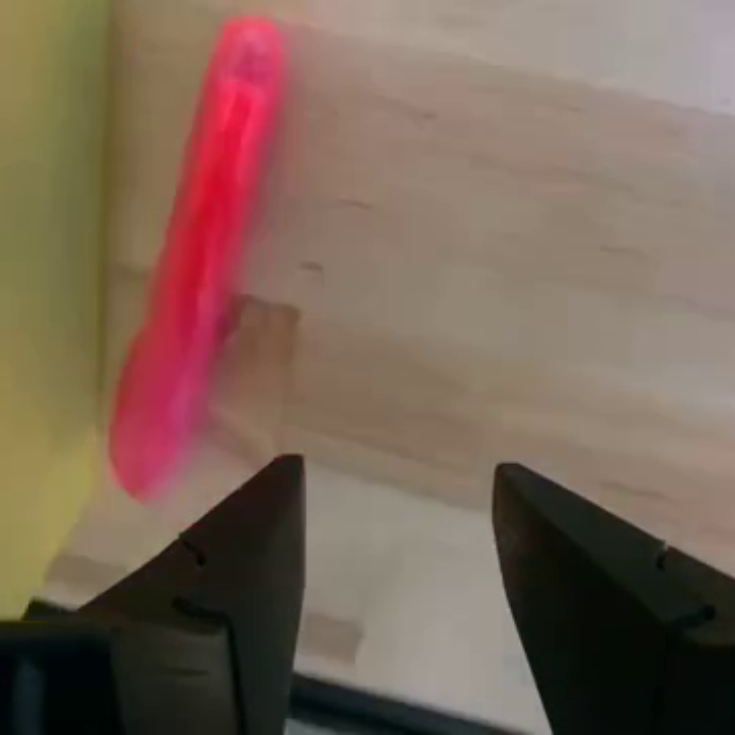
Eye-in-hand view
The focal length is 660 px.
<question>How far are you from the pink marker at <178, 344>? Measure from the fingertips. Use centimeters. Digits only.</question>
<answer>5</answer>
